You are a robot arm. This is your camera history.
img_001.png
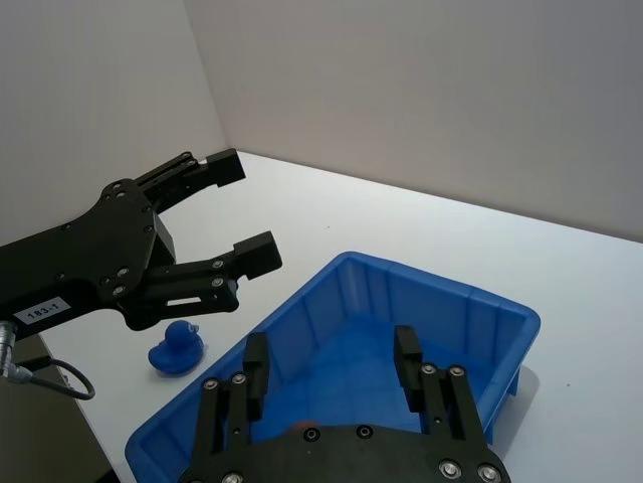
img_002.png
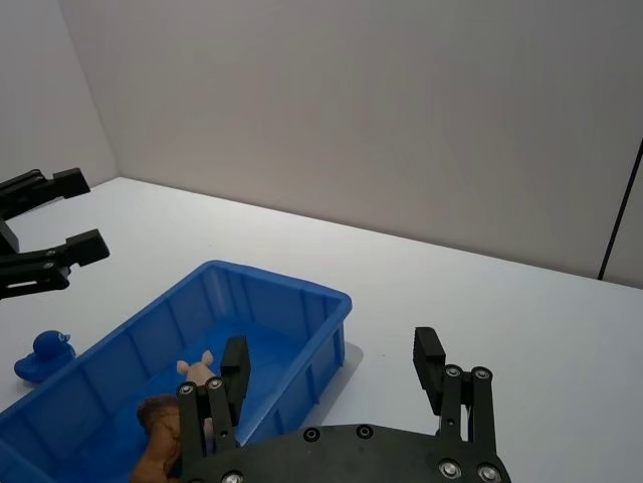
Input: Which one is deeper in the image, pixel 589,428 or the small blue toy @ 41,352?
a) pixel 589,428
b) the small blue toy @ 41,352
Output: b
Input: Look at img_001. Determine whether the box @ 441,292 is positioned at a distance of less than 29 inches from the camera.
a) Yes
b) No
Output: a
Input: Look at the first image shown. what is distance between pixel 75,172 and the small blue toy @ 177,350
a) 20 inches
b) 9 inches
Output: a
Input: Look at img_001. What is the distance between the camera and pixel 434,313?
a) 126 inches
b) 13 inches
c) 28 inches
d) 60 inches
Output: b
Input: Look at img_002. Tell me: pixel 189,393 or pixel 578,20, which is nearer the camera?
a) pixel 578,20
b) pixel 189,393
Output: b
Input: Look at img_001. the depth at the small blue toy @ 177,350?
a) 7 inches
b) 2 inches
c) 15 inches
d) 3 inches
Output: c
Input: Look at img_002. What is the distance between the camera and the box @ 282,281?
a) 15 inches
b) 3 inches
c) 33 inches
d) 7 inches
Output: a
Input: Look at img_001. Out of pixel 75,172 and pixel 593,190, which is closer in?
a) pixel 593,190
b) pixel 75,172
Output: a
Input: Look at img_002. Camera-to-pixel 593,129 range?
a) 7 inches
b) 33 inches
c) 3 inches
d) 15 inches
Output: d
